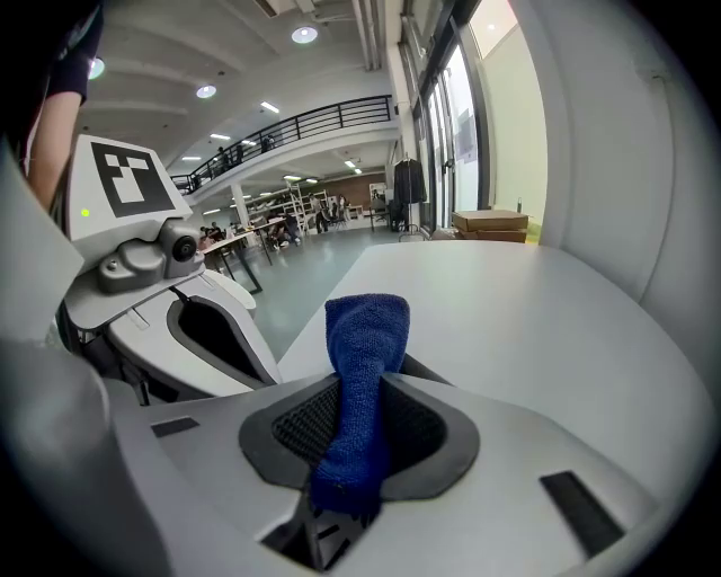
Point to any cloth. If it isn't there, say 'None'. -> 364,383
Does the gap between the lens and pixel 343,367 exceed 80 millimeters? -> Yes.
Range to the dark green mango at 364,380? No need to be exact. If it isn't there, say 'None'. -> None
